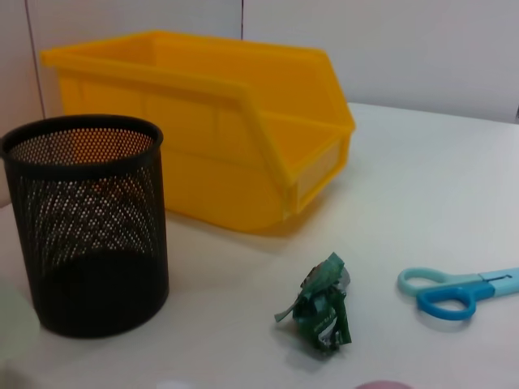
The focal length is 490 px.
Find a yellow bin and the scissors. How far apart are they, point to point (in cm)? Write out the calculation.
Yellow bin: at (253, 117), depth: about 31.6 cm
Scissors: at (465, 288), depth: about 31.0 cm
Difference across the image: about 17.1 cm
Depth difference = 31.6 - 31.0 = 0.6 cm
Total distance = sqrt(difference across the image^2 + depth difference^2) = sqrt(17.1^2 + 0.6^2) = 17.1 cm
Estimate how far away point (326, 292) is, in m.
0.278
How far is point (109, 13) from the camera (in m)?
0.480
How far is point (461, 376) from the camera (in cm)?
25.7
